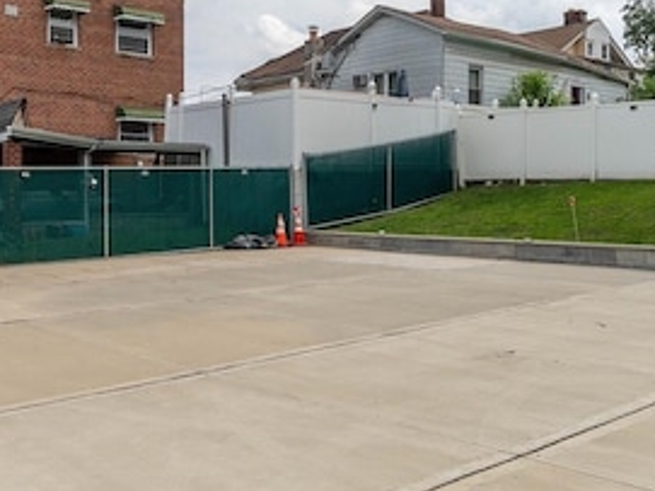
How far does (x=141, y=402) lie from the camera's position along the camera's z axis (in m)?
5.85

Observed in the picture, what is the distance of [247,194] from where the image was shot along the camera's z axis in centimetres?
1972

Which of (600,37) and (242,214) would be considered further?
(600,37)

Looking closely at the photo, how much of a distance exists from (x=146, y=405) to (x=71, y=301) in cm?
544

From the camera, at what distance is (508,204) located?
21.2 metres

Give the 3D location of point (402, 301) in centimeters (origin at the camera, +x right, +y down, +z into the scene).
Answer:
(93, 70, 1080)

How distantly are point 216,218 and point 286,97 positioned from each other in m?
4.00

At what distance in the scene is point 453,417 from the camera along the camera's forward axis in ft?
18.4

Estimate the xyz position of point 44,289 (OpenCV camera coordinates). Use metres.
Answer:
(-4.19, 0.64, 12.02)

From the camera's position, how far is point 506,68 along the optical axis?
33.7m

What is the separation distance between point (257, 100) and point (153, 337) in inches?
572

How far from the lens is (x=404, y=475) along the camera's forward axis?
14.8ft

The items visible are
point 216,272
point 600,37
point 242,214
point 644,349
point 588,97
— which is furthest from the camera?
point 600,37

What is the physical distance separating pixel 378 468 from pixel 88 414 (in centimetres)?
210

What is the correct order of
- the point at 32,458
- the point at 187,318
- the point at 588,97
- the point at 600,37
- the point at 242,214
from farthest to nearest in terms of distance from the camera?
the point at 600,37 → the point at 588,97 → the point at 242,214 → the point at 187,318 → the point at 32,458

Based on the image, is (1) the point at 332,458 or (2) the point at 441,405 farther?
(2) the point at 441,405

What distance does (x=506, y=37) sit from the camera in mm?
35385

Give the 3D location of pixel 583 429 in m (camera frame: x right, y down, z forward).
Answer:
(1.57, 1.13, 5.40)

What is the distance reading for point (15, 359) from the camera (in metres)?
7.25

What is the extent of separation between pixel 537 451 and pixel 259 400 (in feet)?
6.40

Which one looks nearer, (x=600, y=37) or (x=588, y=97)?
(x=588, y=97)

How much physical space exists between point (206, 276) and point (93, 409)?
7898mm

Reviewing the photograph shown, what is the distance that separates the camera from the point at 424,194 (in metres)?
23.7
